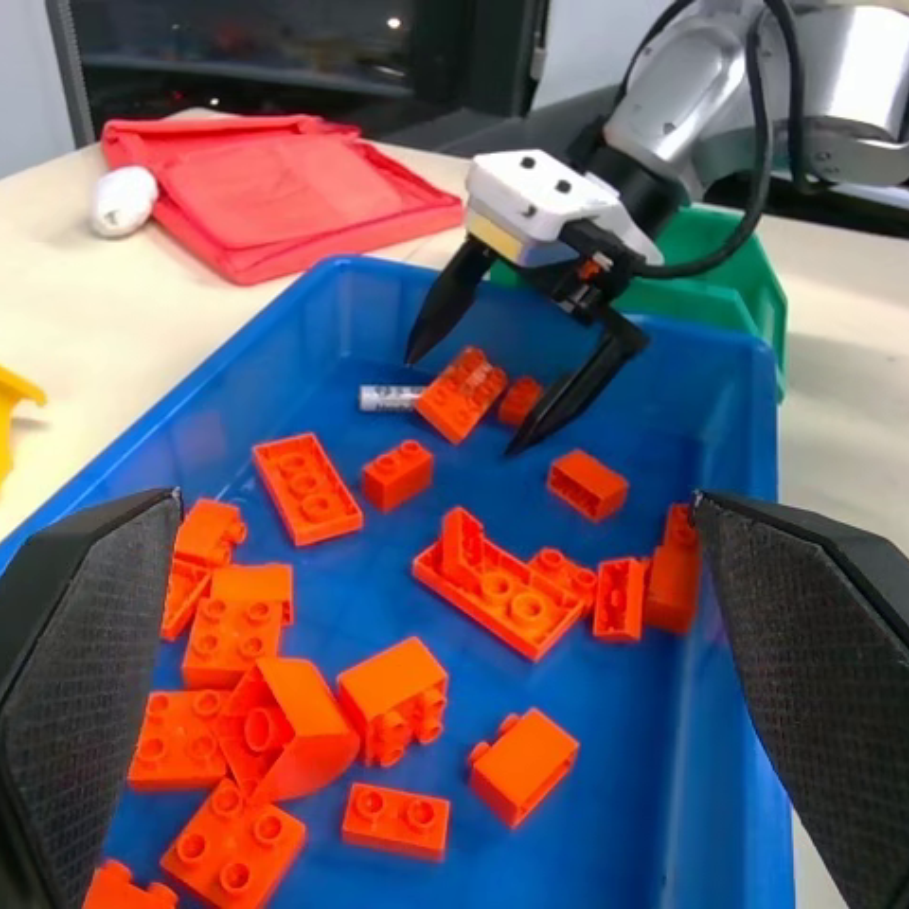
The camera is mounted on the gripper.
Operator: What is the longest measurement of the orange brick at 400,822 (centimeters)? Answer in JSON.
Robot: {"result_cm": 3.0}
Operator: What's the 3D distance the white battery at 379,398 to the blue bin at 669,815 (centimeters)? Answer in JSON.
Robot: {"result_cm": 22.4}
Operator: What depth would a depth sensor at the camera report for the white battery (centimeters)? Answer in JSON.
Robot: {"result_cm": 37.9}
